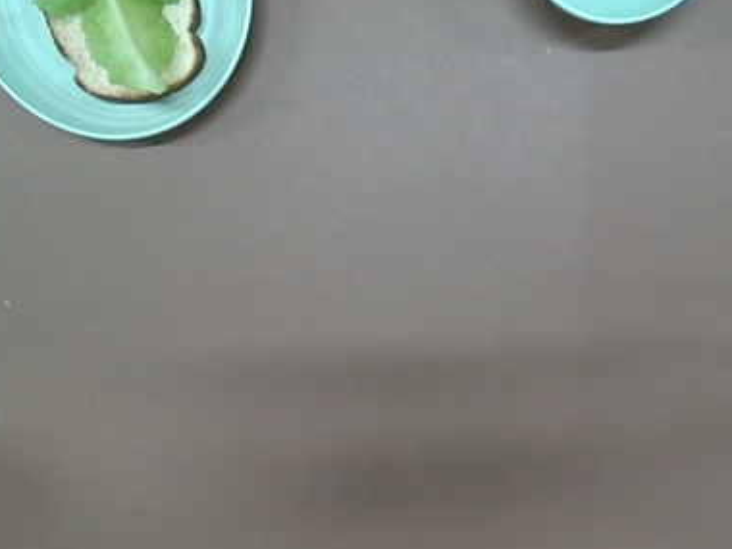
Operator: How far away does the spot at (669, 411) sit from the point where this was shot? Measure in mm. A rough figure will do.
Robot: approximately 545 mm
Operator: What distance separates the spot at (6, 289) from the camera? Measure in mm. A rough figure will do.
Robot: approximately 595 mm
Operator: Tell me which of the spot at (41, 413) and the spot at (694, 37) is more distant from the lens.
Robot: the spot at (41, 413)
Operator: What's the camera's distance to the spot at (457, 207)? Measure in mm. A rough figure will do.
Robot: approximately 549 mm
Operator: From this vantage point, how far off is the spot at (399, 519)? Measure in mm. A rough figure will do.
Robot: approximately 577 mm
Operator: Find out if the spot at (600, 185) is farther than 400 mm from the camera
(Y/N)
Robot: Y
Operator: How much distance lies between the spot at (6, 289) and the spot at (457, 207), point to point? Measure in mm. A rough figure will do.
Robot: approximately 346 mm
